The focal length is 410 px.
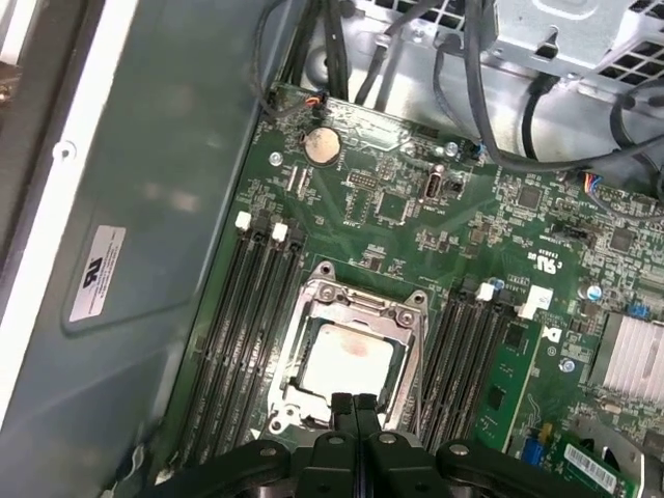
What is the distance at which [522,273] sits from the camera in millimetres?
235

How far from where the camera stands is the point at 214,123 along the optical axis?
0.598 ft

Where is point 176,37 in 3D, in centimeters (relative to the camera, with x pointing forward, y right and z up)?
(12.7, -4.8, 6.7)

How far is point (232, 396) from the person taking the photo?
234mm

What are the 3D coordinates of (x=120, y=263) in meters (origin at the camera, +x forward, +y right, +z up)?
(0.139, -0.071, -0.003)

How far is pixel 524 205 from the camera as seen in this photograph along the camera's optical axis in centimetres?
23.6

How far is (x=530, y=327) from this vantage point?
0.686ft

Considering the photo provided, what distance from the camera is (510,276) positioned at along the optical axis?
235 millimetres

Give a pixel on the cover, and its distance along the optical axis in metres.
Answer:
(358, 303), 0.230 metres

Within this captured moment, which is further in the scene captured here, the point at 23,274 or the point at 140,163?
the point at 140,163

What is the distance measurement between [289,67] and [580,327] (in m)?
0.230

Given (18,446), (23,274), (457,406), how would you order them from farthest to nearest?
(457,406)
(18,446)
(23,274)

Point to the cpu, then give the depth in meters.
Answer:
[348, 358], 0.227 meters

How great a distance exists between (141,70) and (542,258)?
21.9 centimetres

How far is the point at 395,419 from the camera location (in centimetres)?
23.3

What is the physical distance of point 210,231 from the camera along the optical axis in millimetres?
223

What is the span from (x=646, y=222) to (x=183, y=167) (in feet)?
0.829

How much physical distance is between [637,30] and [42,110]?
0.835ft

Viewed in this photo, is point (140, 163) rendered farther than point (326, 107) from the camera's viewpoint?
No
